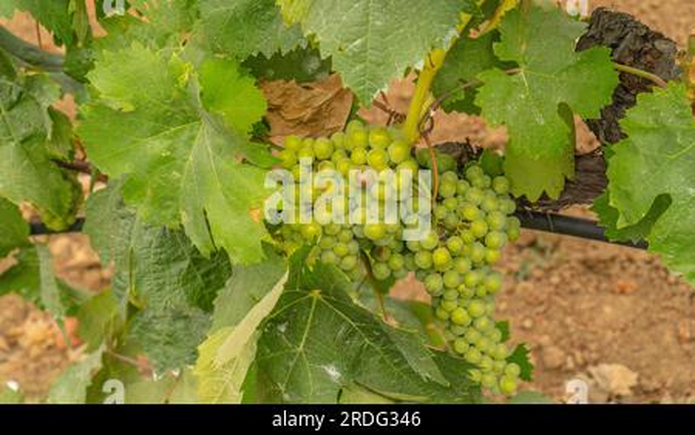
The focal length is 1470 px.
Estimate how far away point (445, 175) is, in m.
1.065
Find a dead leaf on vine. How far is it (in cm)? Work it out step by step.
Location: (306, 107)
Endpoints: (267, 113), (351, 104)
Apparent span = √((351 - 267)² + (113 - 104)²) = 84 px
Physical span ≈ 6.3 cm
Distance = focal length × physical span / apparent span = 1470 × 6.3 / 84 = 110.2 cm
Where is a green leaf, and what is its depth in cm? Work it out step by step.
Location: (345, 347)
Endpoints: (269, 321), (474, 395)
Apparent span = √((474 - 269)² + (395 - 321)²) = 218 px
Physical span ≈ 16.1 cm
Distance = focal length × physical span / apparent span = 1470 × 16.1 / 218 = 108.6 cm
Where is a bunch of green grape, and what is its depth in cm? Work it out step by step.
Location: (430, 255)
Endpoints: (288, 138), (519, 369)
Apparent span = √((519 - 288)² + (369 - 138)²) = 327 px
Physical span ≈ 23.6 cm
Distance = focal length × physical span / apparent span = 1470 × 23.6 / 327 = 106.1 cm
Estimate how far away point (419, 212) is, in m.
1.040
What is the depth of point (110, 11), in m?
1.151
